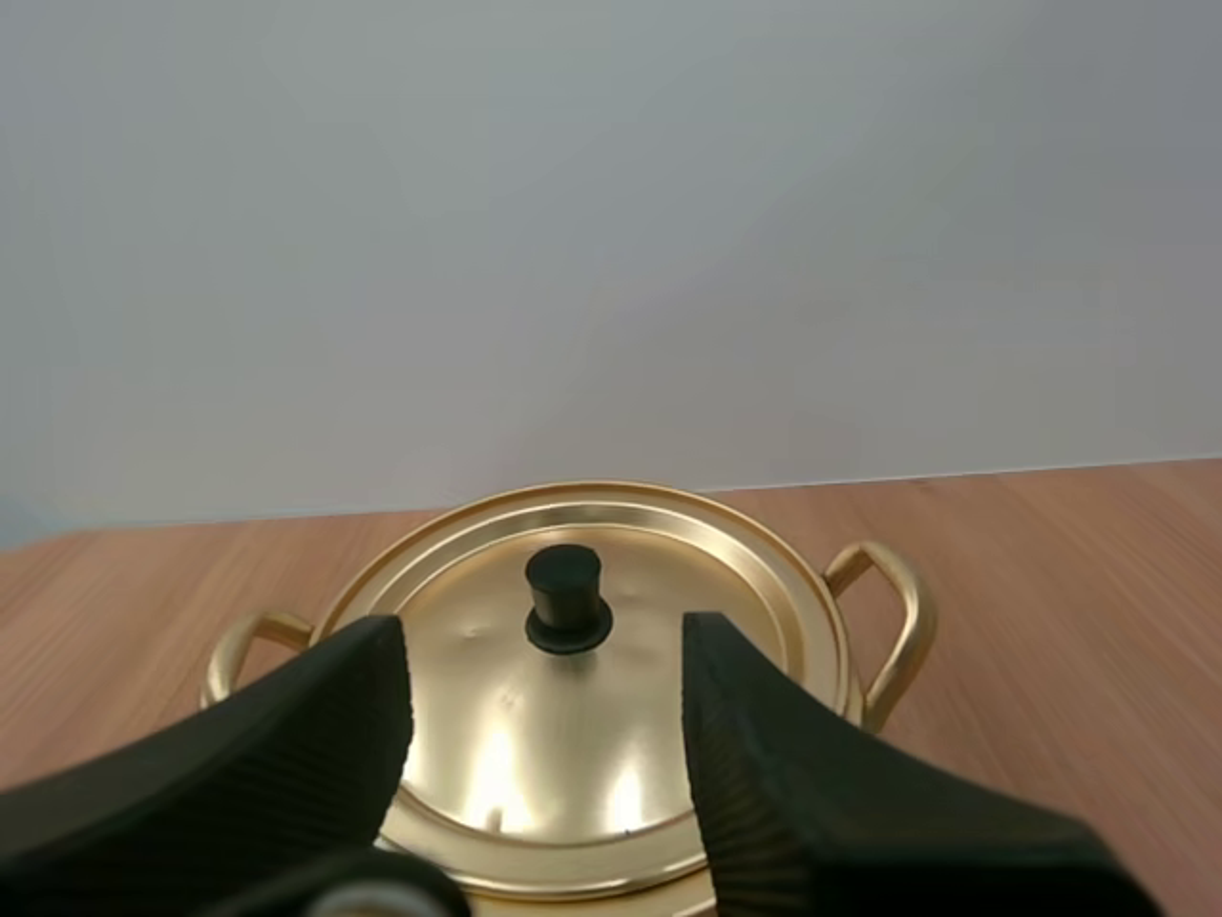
Q1. Viewing this photo upside down, on which side of the gold loop handle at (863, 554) does the lid knob appear: right or left?
A1. right

Q2. To slide the gold loop handle away from the centre of the photo, which side of it should you push on, left or right?
A2. left

